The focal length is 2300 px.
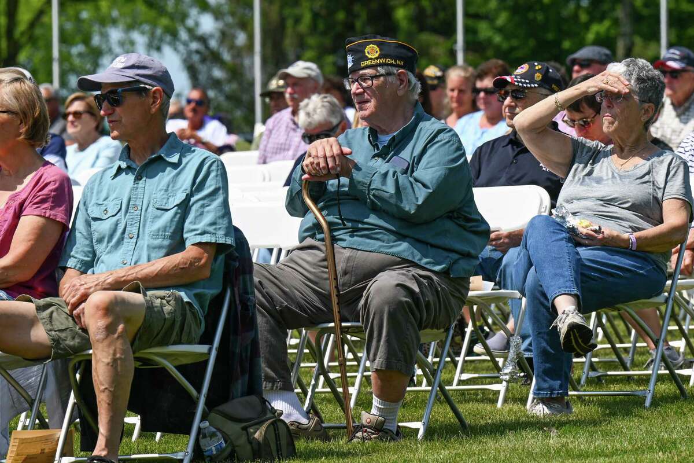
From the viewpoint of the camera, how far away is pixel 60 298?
9.34 m

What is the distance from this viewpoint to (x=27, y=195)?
10133 millimetres

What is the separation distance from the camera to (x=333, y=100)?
54.4 feet

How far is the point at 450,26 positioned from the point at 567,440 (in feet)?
195

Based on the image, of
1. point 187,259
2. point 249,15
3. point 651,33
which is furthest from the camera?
point 249,15

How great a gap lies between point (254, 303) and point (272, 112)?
15191mm

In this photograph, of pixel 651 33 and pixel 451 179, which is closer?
pixel 451 179

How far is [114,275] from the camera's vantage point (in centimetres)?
921

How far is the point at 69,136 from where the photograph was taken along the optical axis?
25203 millimetres

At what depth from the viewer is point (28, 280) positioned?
1005cm

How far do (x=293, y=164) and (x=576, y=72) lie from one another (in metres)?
4.35

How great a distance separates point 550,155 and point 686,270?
4.80ft

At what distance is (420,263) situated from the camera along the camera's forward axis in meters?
10.2

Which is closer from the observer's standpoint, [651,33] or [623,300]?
[623,300]

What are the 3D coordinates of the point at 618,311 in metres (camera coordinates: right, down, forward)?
(1.45, 0.43, 12.23)

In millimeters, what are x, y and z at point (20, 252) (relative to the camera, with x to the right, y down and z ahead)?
(-1403, 88, 9875)

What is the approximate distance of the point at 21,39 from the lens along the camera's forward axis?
7287 cm

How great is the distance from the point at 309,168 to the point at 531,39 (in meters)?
55.6

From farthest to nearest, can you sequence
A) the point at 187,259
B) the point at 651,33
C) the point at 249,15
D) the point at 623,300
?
the point at 249,15, the point at 651,33, the point at 623,300, the point at 187,259

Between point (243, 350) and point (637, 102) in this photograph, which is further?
point (637, 102)

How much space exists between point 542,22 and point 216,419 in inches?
2234

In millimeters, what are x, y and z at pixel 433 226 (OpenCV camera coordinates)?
(389, -22, 10328)

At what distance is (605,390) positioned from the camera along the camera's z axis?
1244cm
